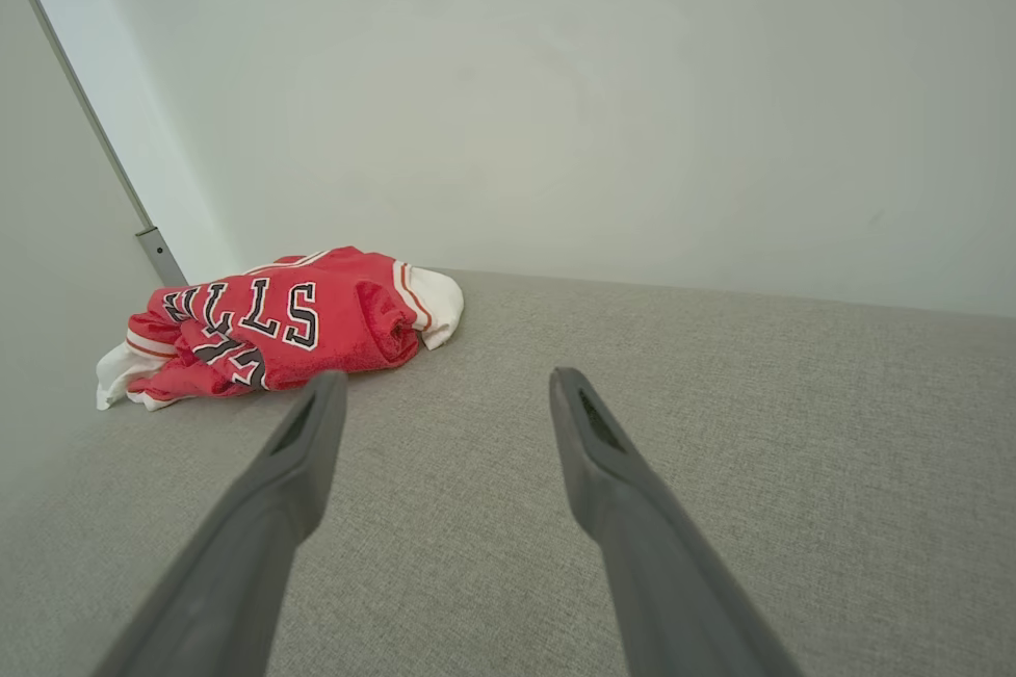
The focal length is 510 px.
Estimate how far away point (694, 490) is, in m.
0.222
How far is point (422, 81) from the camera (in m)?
0.649
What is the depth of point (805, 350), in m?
0.295
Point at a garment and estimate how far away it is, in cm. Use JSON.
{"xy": [279, 328], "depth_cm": 35.6}
